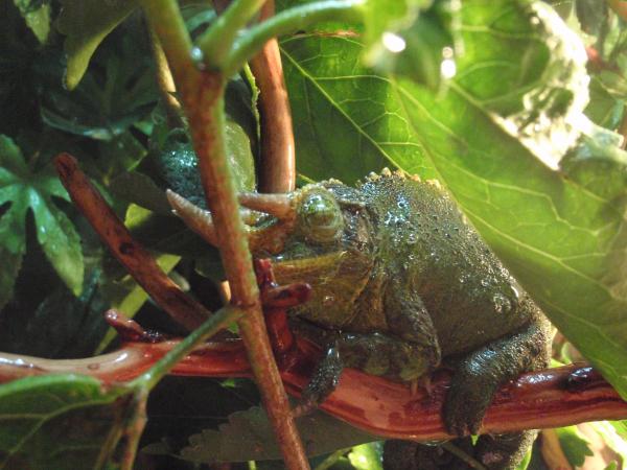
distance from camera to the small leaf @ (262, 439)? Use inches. 12.6
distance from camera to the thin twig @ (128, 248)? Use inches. 11.5
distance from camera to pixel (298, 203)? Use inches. 11.1
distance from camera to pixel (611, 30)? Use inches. 15.9
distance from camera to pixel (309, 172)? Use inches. 14.3
